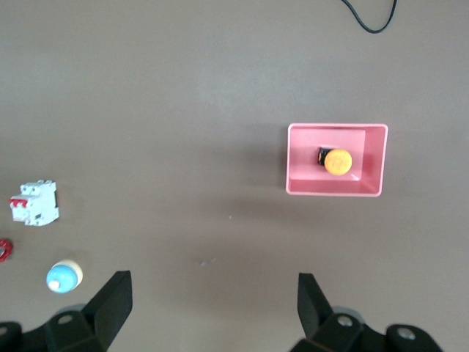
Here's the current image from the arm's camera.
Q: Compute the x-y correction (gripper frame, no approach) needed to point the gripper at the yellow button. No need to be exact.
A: Move 6 inches to the right and 2 inches up to align with the yellow button.
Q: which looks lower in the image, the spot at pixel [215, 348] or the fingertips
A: The spot at pixel [215, 348] is lower in the image.
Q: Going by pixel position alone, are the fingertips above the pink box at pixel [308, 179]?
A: No.
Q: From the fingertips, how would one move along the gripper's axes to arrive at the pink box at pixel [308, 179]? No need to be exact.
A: To get to the pink box: 6 inches to the right, 1 inch up and 14 inches forward.
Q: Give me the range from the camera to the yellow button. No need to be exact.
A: Depth: 16 inches.
